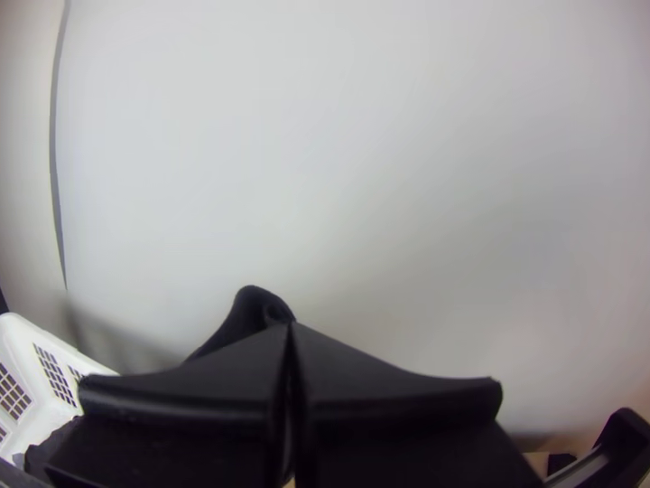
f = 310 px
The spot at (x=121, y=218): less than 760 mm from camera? Yes
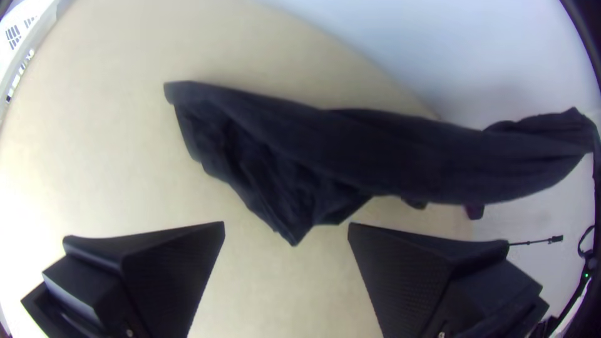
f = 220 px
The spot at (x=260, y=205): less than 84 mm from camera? No
